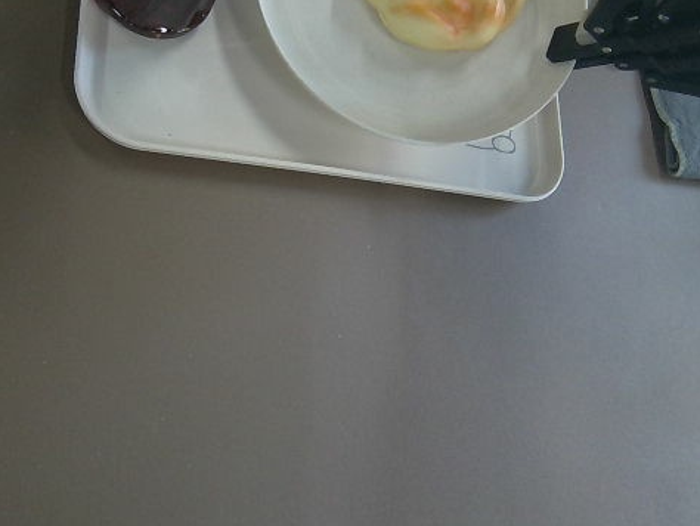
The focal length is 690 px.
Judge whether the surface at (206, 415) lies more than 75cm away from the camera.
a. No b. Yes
a
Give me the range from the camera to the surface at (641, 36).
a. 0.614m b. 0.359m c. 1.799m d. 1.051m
b
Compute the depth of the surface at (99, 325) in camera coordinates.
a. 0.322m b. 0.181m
a
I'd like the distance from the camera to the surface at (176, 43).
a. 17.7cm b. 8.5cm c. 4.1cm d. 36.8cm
d
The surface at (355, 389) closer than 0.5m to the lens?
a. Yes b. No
a
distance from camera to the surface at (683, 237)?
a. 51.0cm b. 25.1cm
a
